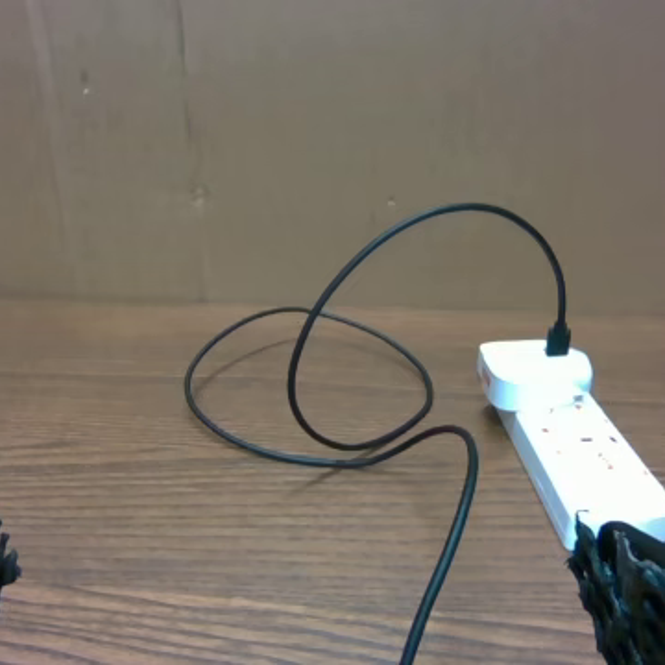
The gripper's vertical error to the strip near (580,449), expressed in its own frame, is 14.7 cm down.
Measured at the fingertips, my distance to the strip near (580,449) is 32.1 cm.
